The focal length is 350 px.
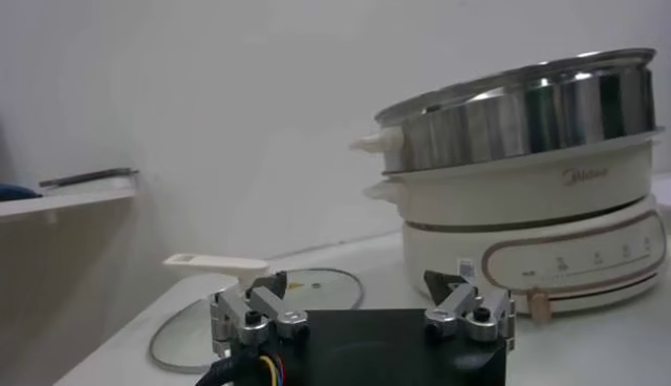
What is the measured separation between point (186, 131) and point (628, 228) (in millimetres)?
742

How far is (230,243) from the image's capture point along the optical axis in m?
0.771

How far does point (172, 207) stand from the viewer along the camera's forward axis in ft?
2.477

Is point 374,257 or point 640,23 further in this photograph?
point 640,23

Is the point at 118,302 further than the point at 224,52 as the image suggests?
Yes

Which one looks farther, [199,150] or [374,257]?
[199,150]

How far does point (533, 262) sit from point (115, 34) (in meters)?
0.837

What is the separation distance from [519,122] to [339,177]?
1.599ft

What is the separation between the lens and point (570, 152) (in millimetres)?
286

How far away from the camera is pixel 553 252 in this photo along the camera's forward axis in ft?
0.983

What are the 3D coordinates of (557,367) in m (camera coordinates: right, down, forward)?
(0.163, 0.128, 0.254)

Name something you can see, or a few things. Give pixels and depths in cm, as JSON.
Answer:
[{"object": "lid", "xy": [187, 334], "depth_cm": 45.5}, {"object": "steamer", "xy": [523, 115], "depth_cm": 29.7}]

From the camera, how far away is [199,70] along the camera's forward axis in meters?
0.714

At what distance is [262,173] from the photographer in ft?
2.463

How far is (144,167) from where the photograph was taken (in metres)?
0.740

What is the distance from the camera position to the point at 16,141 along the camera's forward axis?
2.371 feet

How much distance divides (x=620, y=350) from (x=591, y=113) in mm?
189

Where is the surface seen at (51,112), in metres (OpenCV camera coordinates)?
(-0.604, -0.175, 0.717)
